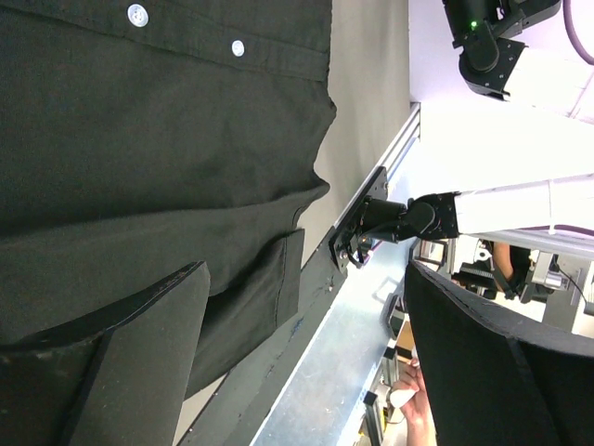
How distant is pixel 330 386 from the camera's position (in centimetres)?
62.7

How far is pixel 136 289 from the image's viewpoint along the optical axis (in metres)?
0.25

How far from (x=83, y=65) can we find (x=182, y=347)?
16.6 cm

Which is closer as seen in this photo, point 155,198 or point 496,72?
point 155,198

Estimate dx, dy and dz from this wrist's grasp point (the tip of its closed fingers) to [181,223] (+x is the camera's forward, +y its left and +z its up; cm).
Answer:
(10.0, 8.4, 1.9)

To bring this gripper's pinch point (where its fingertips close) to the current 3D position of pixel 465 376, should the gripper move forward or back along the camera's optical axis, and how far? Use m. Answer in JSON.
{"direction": "back", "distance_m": 0.060}

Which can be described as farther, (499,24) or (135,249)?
(499,24)

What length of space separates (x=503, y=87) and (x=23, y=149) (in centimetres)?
47.9

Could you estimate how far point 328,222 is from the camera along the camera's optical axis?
0.50m

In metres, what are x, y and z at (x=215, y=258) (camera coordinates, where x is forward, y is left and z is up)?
(0.314, 0.074, -0.030)

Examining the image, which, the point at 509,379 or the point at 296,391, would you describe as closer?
the point at 509,379

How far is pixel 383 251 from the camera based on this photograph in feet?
2.41

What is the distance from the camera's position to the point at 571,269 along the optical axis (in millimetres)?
954

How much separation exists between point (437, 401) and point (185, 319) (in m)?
0.08

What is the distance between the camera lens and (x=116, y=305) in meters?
0.10

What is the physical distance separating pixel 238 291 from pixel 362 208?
29.7 cm

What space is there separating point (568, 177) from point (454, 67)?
0.32 meters

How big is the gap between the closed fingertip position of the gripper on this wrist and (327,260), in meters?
0.37

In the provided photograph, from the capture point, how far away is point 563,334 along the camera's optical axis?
76mm

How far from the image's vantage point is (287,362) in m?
0.47

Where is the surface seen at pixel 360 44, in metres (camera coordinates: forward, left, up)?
(0.472, -0.077, 0.235)

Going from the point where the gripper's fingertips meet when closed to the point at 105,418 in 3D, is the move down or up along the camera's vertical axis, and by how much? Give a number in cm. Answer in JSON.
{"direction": "down", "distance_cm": 2.1}

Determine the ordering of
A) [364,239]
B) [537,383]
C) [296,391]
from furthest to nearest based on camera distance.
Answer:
[364,239]
[296,391]
[537,383]

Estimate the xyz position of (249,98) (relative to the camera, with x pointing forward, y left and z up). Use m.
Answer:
(0.310, 0.045, 0.107)

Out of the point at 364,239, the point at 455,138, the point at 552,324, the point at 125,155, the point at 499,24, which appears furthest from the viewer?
the point at 552,324

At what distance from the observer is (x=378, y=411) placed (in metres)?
0.87

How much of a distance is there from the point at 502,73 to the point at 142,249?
44.5 centimetres
